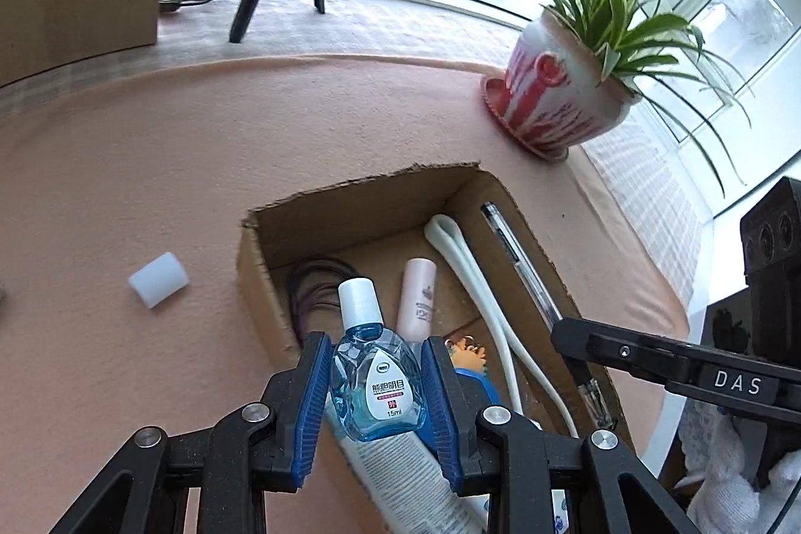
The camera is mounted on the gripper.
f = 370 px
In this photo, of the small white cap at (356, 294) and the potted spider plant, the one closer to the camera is the small white cap.
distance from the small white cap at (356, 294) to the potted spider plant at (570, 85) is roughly 32 cm
